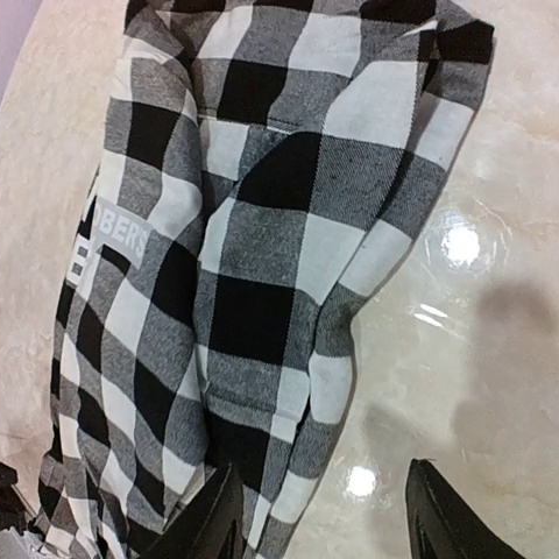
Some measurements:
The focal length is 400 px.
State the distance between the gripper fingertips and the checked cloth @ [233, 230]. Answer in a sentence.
It measures 13.2 cm.
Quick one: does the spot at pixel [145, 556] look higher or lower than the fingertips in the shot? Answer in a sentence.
In the shot, the spot at pixel [145, 556] appears lower than the fingertips.
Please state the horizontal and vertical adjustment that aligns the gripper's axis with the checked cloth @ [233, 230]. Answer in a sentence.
You'd move 4.3 cm left and 2.8 cm up.
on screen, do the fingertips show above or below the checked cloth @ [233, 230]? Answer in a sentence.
In the picture, the fingertips are below the checked cloth @ [233, 230].
